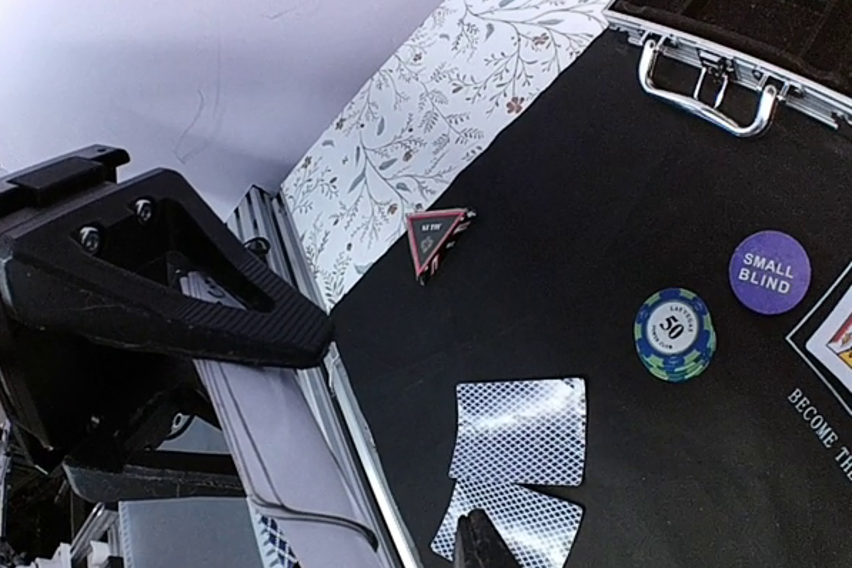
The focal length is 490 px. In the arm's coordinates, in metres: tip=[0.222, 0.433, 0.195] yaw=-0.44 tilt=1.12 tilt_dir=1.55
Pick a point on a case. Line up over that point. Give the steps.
Case: at (717, 37)
Spot straight below the gripper: (404, 530)
Gap right in the image ≈ 0.139 m
Gap up in the image ≈ 0.239 m
Image right, in the arm's axes = (cos(yaw), sin(yaw)) = (cos(-0.44), sin(-0.44)) = (0.905, -0.426)
Image up, in the arm's axes = (-sin(yaw), cos(yaw)) = (0.426, 0.905)
Move = gap right · image right + gap up · image up = 0.139 · (0.905, -0.426) + 0.239 · (0.426, 0.905) = (0.228, 0.157) m
New position = tip + move = (0.222, 0.433) + (0.228, 0.157) = (0.450, 0.590) m
Distance to move = √(0.228² + 0.157²) = 0.277 m
Already lined up (within 0.02 m)? 0.277 ≥ 0.02, so no
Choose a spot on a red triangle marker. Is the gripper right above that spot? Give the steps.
Red triangle marker: at (434, 230)
Spot straight below the gripper: (404, 530)
Gap right in the image ≈ -0.106 m, ignoring height (the point only appears right of the landing spot because of the viewpoint)
Gap up in the image ≈ 0.221 m
Image right, in the arm's axes = (cos(yaw), sin(yaw)) = (cos(-0.44), sin(-0.44)) = (0.905, -0.426)
Image up, in the arm's axes = (-sin(yaw), cos(yaw)) = (0.426, 0.905)
Move = gap right · image right + gap up · image up = -0.106 · (0.905, -0.426) + 0.221 · (0.426, 0.905) = (-0.002, 0.245) m
New position = tip + move = (0.222, 0.433) + (-0.002, 0.245) = (0.220, 0.678) m
Distance to move = √((-0.002)² + 0.245²) = 0.245 m
Lined up (within 0.02 m)? 0.245 ≥ 0.02, so no
